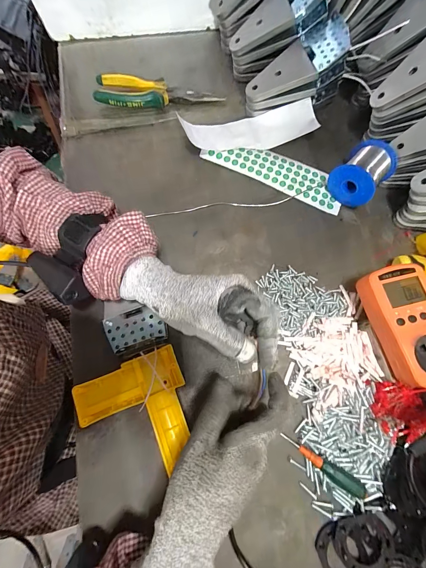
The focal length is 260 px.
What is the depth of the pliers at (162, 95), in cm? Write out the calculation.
Opposite edges: (96, 89), (225, 101)
Actual span across the line of sight: about 20.3 cm
Apparent span = sqrt((225 - 96)^2 + (101 - 89)^2) = 130 px
Depth = focal length * actual span / apparent span = 260 * 20.3 / 130 = 40.6 cm
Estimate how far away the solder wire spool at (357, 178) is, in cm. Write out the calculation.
Opposite edges: (336, 200), (390, 145)
Actual span across the line of sight: about 10.9 cm
Apparent span = sqrt((390 - 336)^2 + (200 - 145)^2) = 77 px
Depth = focal length * actual span / apparent span = 260 * 10.9 / 77 = 36.8 cm
